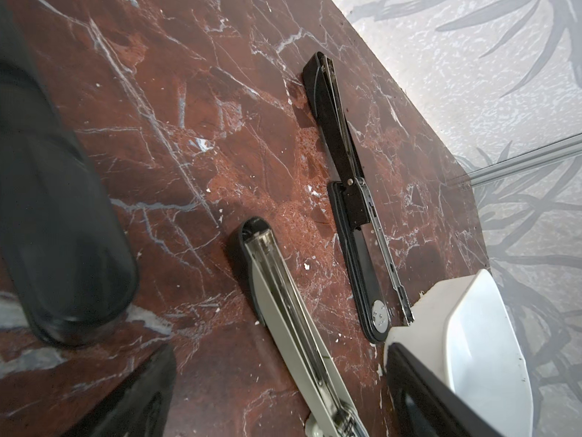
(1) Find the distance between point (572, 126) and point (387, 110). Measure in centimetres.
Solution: 54 cm
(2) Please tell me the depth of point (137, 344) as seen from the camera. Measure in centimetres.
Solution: 12 cm
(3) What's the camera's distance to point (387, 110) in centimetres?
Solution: 44 cm
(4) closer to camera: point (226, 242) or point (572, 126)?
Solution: point (226, 242)
